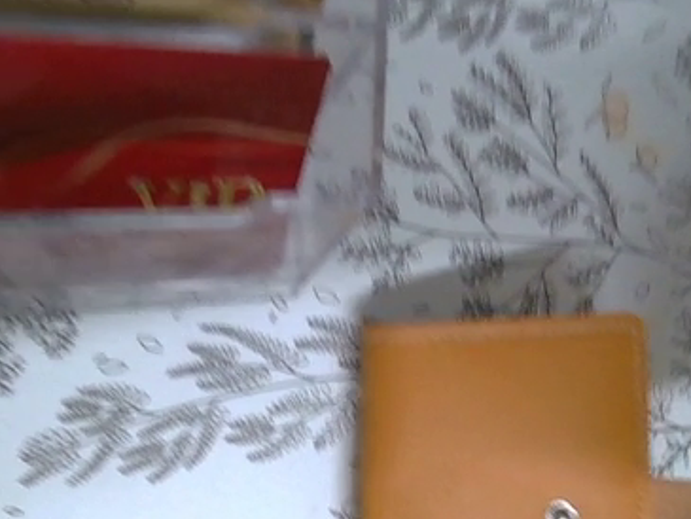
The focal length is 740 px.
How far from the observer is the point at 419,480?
0.184m

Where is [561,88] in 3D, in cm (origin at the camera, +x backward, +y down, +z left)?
(-23.2, -5.0, -6.4)

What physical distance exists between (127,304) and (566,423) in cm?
11.5

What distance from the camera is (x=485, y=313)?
0.217 m

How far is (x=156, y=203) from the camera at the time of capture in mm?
150

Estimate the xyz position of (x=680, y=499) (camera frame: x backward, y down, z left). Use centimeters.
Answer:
(-21.1, 6.8, -9.5)

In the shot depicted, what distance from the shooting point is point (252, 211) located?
0.161 metres

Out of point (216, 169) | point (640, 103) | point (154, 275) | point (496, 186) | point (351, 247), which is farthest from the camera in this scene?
point (640, 103)

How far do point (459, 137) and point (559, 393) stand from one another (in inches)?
2.98

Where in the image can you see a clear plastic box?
(349,110)

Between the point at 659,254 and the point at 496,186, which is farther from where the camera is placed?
the point at 659,254

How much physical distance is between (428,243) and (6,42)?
0.403ft

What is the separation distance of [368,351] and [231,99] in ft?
0.249

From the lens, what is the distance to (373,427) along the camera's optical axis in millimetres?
187

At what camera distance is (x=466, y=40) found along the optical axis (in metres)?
0.218

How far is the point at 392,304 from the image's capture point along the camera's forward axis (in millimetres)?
203

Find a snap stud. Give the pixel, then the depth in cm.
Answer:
(563, 518), 19.0 cm

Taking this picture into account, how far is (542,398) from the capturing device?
0.191 m

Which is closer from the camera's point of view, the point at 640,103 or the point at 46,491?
the point at 46,491

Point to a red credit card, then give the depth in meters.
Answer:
[84,129], 0.135 meters
